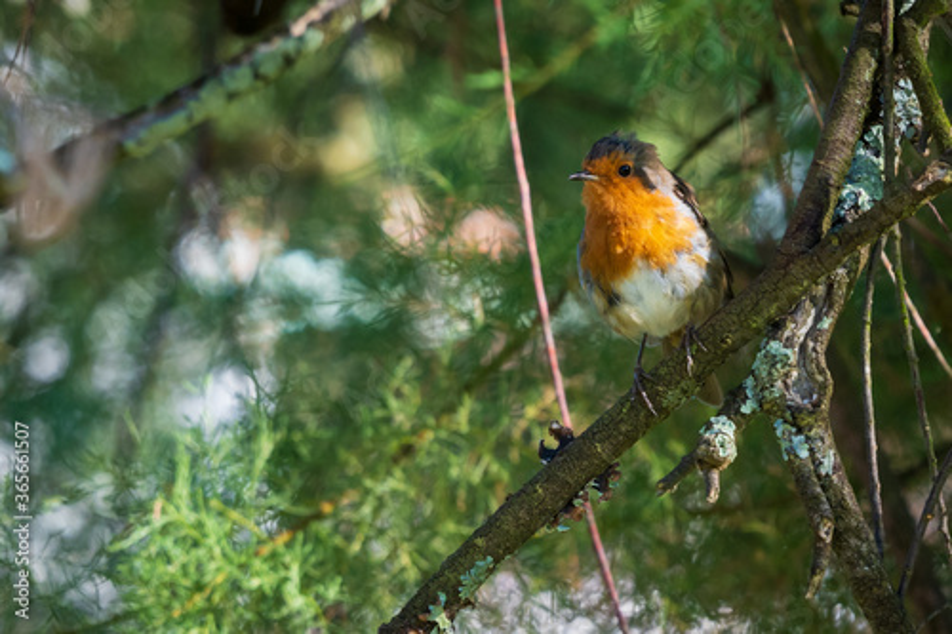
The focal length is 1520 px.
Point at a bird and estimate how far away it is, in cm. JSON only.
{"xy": [648, 252], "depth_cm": 71.0}
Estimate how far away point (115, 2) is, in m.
0.976
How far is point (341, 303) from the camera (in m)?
0.893
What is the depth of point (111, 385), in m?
0.978
